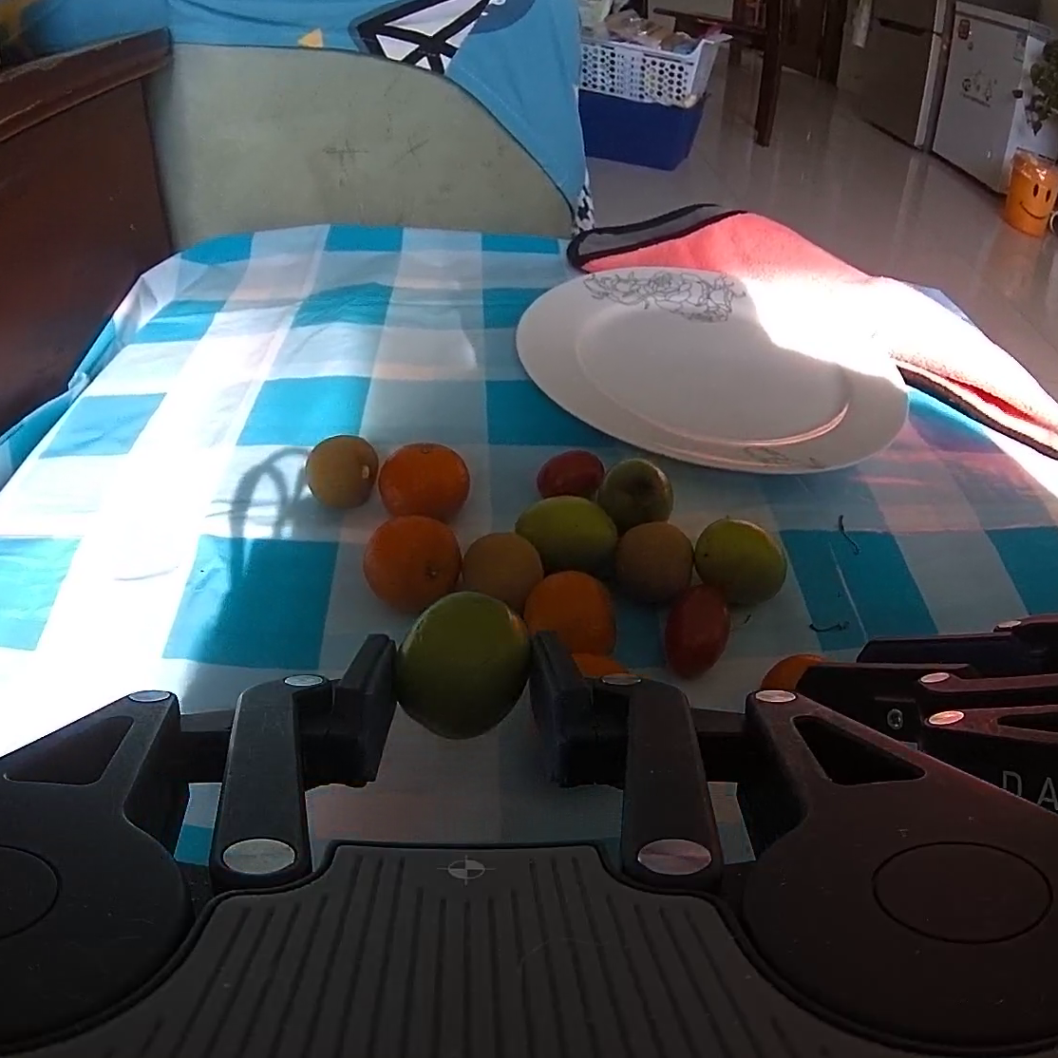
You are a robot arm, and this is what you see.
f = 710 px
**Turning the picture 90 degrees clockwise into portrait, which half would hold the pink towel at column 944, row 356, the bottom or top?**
bottom

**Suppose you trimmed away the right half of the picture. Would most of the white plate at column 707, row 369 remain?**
no

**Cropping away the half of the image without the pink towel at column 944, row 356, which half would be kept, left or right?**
right

